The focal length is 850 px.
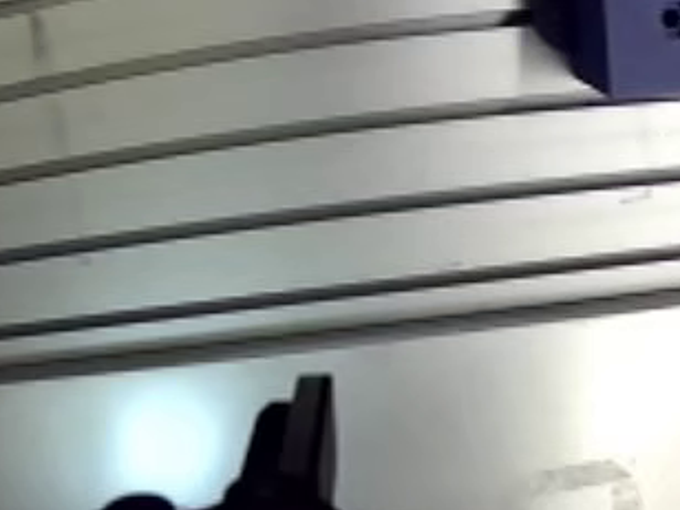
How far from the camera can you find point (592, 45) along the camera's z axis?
407 millimetres

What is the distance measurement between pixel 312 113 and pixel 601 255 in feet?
0.633

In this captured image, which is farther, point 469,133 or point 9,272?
point 9,272

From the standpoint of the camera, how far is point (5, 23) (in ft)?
1.489

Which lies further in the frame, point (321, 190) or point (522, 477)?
point (522, 477)

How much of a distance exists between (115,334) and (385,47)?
0.240 meters

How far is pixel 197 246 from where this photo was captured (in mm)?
497

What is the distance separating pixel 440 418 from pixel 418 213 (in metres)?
0.131

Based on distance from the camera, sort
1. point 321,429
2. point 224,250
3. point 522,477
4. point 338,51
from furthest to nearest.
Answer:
point 522,477 > point 224,250 > point 338,51 > point 321,429

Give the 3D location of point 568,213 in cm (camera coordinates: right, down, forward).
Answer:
(13.4, -2.5, 48.6)

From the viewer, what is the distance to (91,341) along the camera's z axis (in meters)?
0.519

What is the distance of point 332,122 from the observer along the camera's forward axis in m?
0.477

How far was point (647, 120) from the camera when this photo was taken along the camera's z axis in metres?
0.466

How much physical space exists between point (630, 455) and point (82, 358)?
0.363 m

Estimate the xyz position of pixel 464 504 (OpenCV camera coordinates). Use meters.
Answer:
(0.082, 0.165, 0.541)

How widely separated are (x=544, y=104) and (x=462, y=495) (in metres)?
0.257

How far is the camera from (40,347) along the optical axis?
1.712 ft

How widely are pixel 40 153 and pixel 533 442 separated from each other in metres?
0.354

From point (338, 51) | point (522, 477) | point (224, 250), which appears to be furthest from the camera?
point (522, 477)

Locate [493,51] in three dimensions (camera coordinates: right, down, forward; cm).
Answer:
(8.4, -11.3, 45.5)

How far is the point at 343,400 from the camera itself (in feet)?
1.692

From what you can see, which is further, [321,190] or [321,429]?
[321,190]

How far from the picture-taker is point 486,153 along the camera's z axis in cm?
47.5
